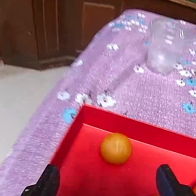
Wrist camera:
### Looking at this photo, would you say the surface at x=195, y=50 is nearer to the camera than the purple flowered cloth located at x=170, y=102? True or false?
false

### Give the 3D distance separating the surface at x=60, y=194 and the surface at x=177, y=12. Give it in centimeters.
around 123.3 centimetres

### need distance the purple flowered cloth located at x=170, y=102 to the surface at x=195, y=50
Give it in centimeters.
around 23.7 centimetres

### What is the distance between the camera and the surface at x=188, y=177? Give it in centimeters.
around 18.4 centimetres

